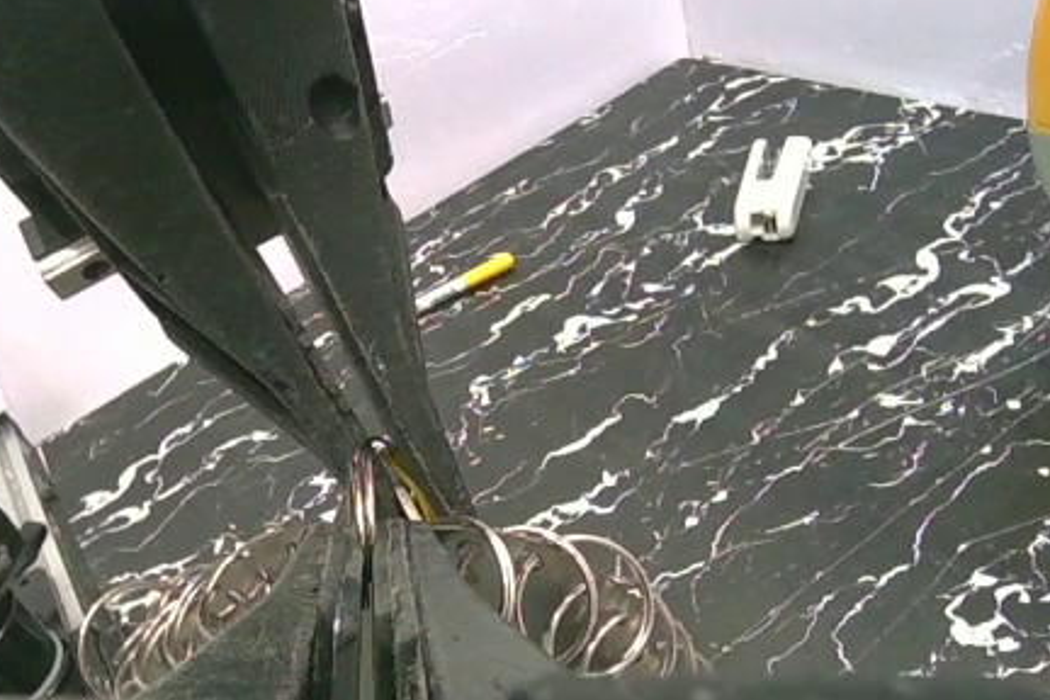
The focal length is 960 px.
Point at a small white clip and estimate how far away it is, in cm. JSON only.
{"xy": [771, 195], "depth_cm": 64.4}
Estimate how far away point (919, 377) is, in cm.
51.4
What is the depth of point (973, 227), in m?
0.594
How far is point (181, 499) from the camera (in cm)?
64.9
